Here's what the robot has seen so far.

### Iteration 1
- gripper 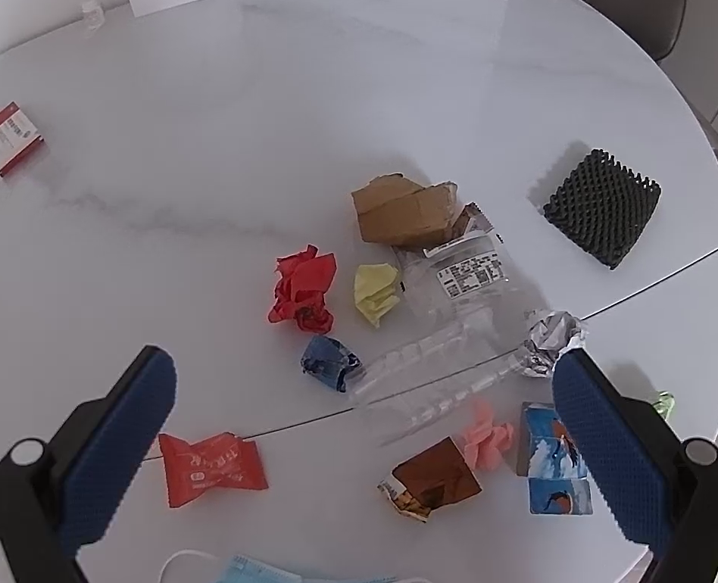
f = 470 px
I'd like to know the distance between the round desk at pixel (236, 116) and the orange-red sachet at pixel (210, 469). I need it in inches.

15.3 in

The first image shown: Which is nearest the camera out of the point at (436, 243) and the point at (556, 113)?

The point at (436, 243)

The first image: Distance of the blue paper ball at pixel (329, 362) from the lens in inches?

13.5 in


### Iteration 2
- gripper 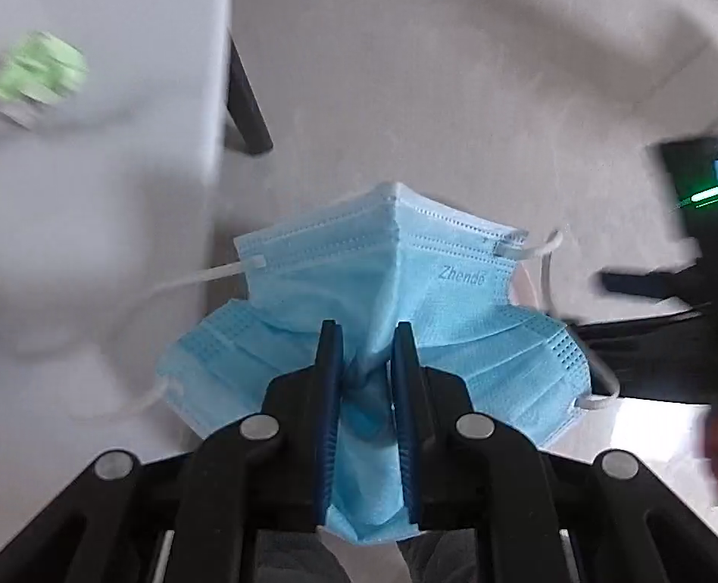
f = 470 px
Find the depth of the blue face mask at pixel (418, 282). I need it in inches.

5.1 in

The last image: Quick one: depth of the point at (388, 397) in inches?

4.6 in

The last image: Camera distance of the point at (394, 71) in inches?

38.5 in

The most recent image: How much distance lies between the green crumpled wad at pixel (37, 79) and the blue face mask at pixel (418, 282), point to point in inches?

6.5 in

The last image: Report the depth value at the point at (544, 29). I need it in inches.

40.6 in

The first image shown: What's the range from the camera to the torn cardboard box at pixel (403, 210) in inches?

15.1 in

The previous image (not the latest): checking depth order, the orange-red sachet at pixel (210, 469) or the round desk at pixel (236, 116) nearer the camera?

The orange-red sachet

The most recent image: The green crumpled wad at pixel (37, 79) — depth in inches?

5.5 in

